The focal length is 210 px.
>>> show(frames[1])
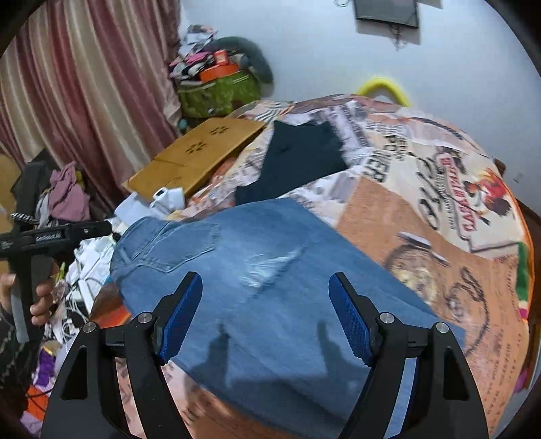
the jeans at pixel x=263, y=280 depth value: 21 cm.
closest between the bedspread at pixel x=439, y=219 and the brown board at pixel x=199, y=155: The bedspread.
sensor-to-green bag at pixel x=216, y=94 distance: 129 cm.
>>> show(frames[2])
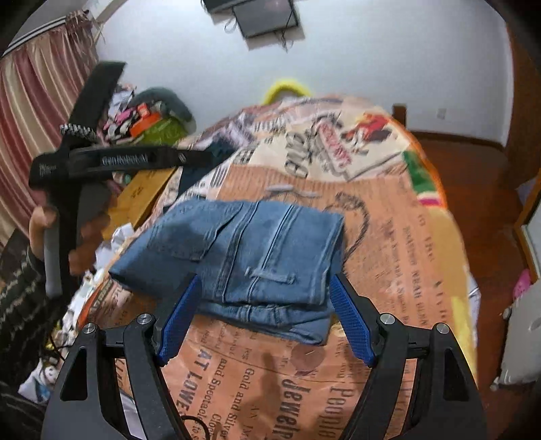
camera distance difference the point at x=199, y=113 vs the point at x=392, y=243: 137 cm.
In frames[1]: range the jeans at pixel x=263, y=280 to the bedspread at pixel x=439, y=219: 36 cm.
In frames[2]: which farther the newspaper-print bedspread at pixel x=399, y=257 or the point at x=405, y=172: The point at x=405, y=172.
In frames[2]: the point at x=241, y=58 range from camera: 120 cm.
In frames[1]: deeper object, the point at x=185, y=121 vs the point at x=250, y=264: The point at x=185, y=121.
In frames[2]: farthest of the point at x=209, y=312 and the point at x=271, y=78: The point at x=271, y=78.
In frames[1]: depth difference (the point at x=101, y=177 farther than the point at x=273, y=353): 106 cm.
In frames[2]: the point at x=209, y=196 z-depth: 46 cm.
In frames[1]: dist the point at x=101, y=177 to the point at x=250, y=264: 162 cm.
